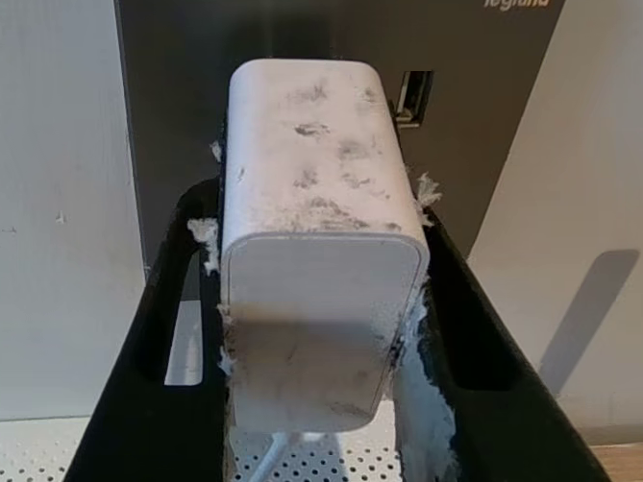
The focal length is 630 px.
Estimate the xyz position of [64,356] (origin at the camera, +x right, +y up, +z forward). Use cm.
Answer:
(-7.7, -3.5, 17.9)

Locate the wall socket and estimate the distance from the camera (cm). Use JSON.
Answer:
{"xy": [342, 15], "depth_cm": 11.3}

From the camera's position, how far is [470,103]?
0.428 feet

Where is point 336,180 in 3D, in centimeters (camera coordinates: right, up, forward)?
(0.2, 0.9, 9.2)

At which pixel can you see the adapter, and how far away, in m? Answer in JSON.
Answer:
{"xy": [319, 237], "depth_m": 0.086}

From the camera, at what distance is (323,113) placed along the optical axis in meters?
0.103

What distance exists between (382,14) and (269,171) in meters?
0.042

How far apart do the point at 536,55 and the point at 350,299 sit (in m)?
0.066

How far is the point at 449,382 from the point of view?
8.2cm

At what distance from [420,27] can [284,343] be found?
0.207ft

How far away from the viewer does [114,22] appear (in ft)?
0.376

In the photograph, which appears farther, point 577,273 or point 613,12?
point 577,273

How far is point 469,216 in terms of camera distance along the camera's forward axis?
0.504ft

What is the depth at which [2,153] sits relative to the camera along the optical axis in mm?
130

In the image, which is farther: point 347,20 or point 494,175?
point 494,175

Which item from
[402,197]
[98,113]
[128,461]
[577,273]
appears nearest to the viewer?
[128,461]

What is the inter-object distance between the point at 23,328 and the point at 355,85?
4.70 inches

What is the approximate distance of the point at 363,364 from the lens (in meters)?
0.106

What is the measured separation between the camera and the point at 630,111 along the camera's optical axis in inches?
5.88
